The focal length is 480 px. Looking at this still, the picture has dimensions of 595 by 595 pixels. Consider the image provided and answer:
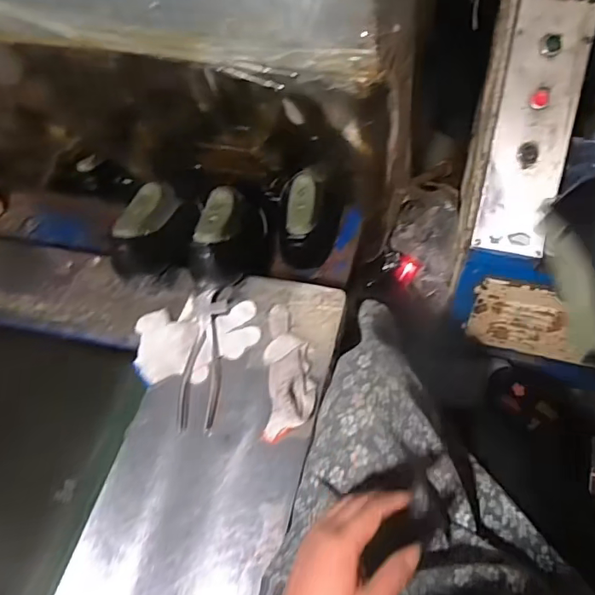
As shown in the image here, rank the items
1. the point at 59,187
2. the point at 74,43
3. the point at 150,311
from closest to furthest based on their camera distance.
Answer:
the point at 74,43, the point at 150,311, the point at 59,187

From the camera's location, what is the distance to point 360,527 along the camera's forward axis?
16.13 inches

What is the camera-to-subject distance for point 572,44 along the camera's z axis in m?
0.72

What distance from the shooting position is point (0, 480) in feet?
2.58

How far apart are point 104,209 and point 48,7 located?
488mm

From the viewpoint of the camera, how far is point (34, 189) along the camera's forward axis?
36.96 inches

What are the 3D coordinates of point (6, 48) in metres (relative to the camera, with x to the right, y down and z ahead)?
(-0.389, -0.342, 0.697)

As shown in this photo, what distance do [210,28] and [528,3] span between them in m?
0.56

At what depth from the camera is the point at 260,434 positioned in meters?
0.61

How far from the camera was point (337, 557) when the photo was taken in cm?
39.7

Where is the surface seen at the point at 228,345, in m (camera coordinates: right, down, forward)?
(-0.087, 0.062, 0.672)

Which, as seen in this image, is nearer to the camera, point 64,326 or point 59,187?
point 64,326

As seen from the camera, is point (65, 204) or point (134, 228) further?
point (65, 204)

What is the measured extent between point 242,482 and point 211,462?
4.3 centimetres

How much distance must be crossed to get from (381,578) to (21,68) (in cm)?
79.2

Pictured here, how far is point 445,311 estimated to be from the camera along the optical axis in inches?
42.31

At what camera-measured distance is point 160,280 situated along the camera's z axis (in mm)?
758

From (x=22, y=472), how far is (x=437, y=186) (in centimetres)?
102.2

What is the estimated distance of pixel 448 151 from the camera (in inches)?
55.06

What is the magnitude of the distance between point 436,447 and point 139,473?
34.6 cm

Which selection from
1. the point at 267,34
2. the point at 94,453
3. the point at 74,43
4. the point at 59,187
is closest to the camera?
the point at 267,34

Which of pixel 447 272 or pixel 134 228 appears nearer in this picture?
pixel 134 228

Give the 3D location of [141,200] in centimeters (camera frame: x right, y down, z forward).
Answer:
(-22.2, -14.5, 73.8)
